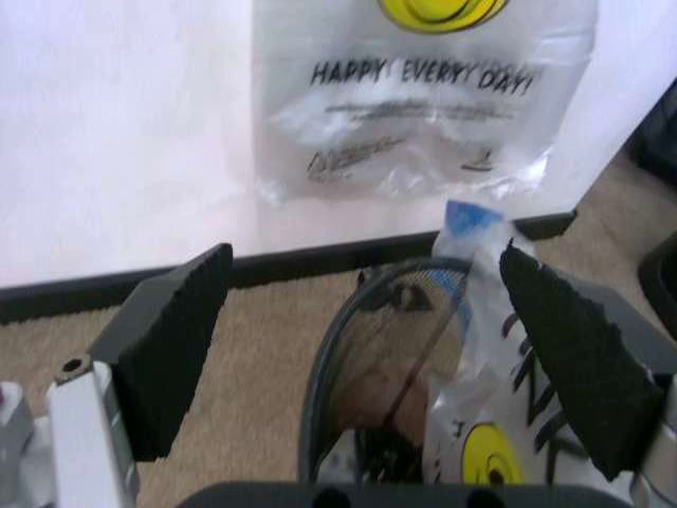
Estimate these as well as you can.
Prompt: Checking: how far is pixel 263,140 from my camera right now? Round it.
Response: Roughly 31 cm.

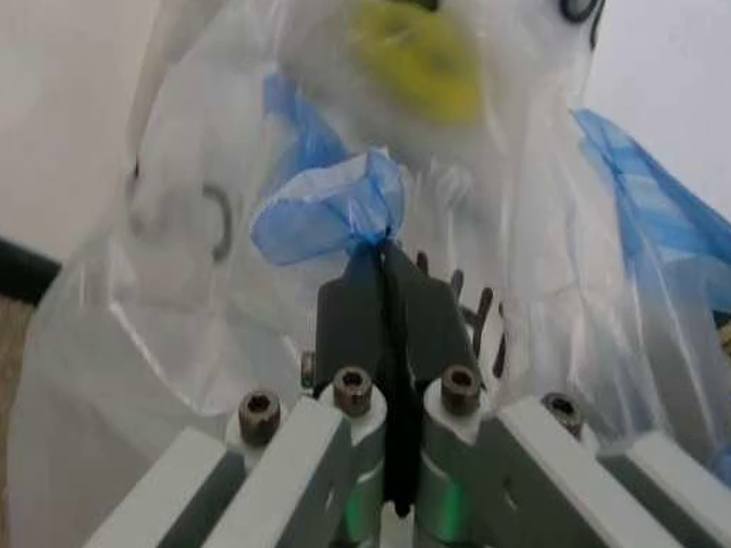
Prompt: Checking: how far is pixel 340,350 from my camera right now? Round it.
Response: Roughly 10 cm.

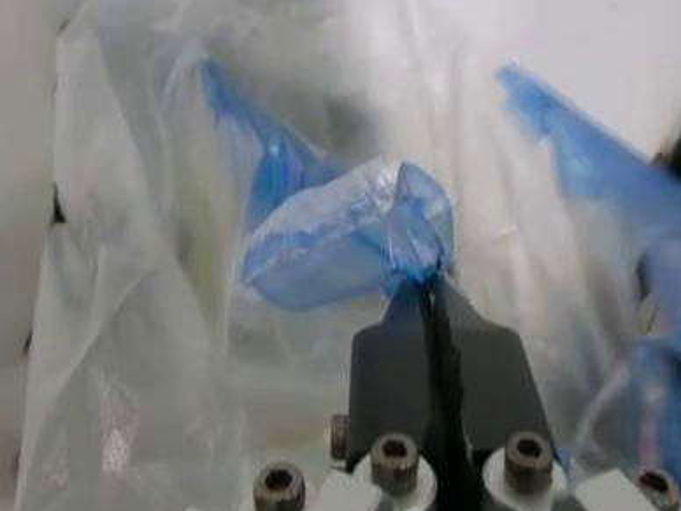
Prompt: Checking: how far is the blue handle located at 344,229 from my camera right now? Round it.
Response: Roughly 15 cm.

